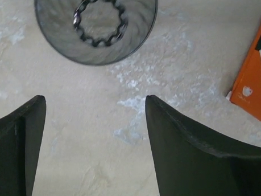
The lateral offset of the grey dripper at (x=96, y=2) from the gripper fingertips is 0.1 centimeters to the right.
To be level with the grey dripper at (x=96, y=2), the gripper must still advance 3.7 centimeters.
